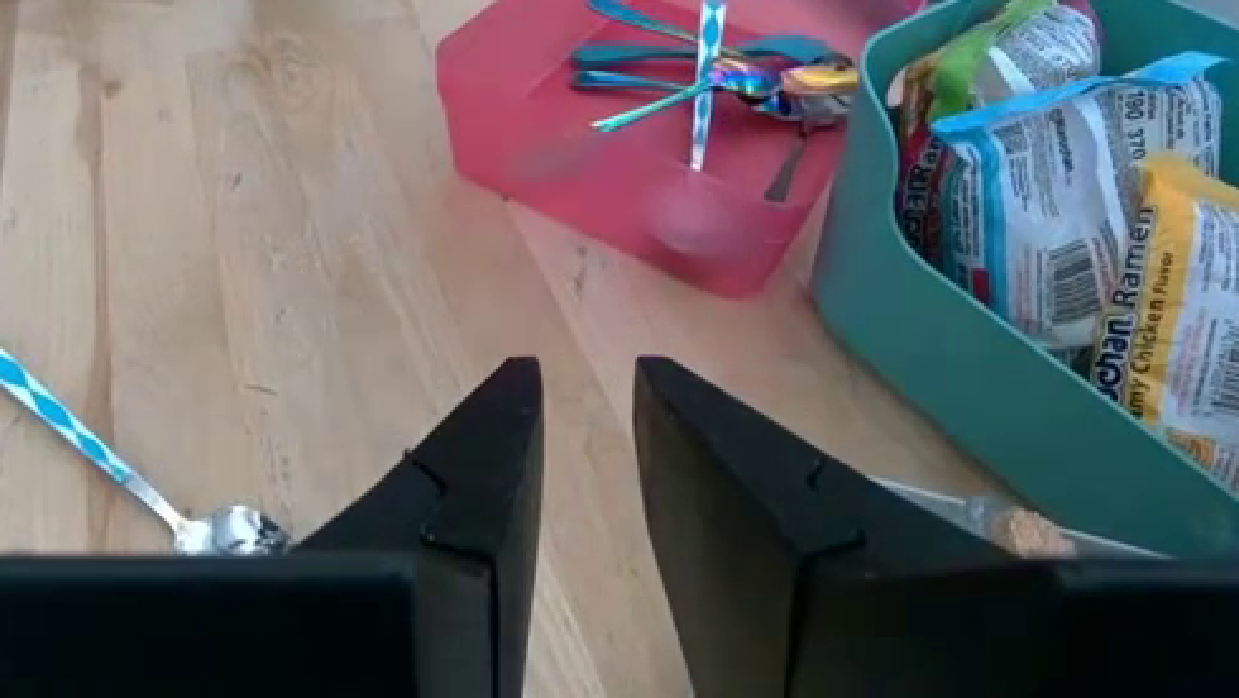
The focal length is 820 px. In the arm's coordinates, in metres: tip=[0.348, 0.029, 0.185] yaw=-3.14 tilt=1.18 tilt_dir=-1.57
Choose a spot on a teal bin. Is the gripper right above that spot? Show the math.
Teal bin: at (906, 335)
Where the gripper would land: below the image
Offset right in the image ~ 0.149 m
Offset up in the image ~ 0.148 m
Image right, in the arm's axes = (cos(yaw), sin(yaw)) = (cos(-3.14), sin(-3.14)) = (-1.000, -0.002)
Image up, in the arm's axes = (-sin(yaw), cos(yaw)) = (0.002, -1.000)
Move = offset right * image right + offset up * image up = 0.149 * (-1.000, -0.002) + 0.148 * (0.002, -1.000) = (-0.149, -0.148) m
Goal = tip + move = (0.348, 0.029) + (-0.149, -0.148) = (0.199, -0.119) m
Length of the move = sqrt((-0.149)**2 + (-0.148)**2) = 0.210 m
Lined up (within 0.02 m)? 0.210 >= 0.02, so no
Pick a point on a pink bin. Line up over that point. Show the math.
Pink bin: at (552, 142)
Where the gripper would land: below the image
Offset right in the image ~ 0.009 m
Offset up in the image ~ 0.238 m
Image right, in the arm's axes = (cos(yaw), sin(yaw)) = (cos(-3.14), sin(-3.14)) = (-1.000, -0.002)
Image up, in the arm's axes = (-sin(yaw), cos(yaw)) = (0.002, -1.000)
Move = offset right * image right + offset up * image up = 0.009 * (-1.000, -0.002) + 0.238 * (0.002, -1.000) = (-0.009, -0.238) m
Goal = tip + move = (0.348, 0.029) + (-0.009, -0.238) = (0.339, -0.209) m
Length of the move = sqrt((-0.009)**2 + (-0.238)**2) = 0.238 m
Lined up to begin with (within 0.02 m)? 0.238 >= 0.02, so no
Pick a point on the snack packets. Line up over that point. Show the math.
Snack packets: at (1073, 168)
Where the gripper would land: below the image
Offset right in the image ~ 0.208 m
Offset up in the image ~ 0.184 m
Image right, in the arm's axes = (cos(yaw), sin(yaw)) = (cos(-3.14), sin(-3.14)) = (-1.000, -0.002)
Image up, in the arm's axes = (-sin(yaw), cos(yaw)) = (0.002, -1.000)
Move = offset right * image right + offset up * image up = 0.208 * (-1.000, -0.002) + 0.184 * (0.002, -1.000) = (-0.208, -0.184) m
Goal = tip + move = (0.348, 0.029) + (-0.208, -0.184) = (0.140, -0.155) m
Length of the move = sqrt((-0.208)**2 + (-0.184)**2) = 0.278 m
Lined up to begin with (within 0.02 m)? 0.278 >= 0.02, so no
